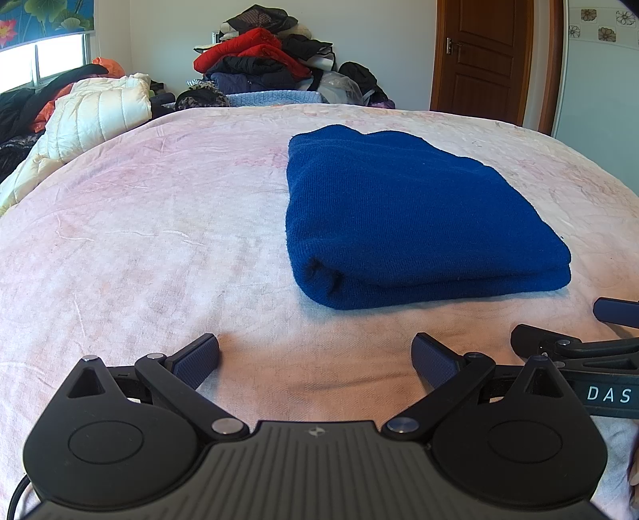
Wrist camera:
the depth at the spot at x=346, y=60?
about 189.3 cm
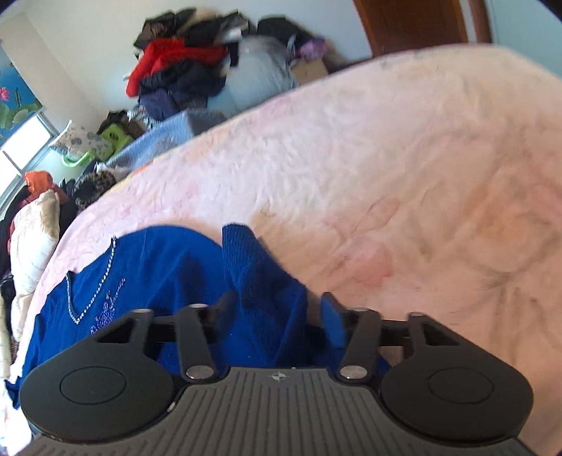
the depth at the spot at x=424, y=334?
about 7.6 cm
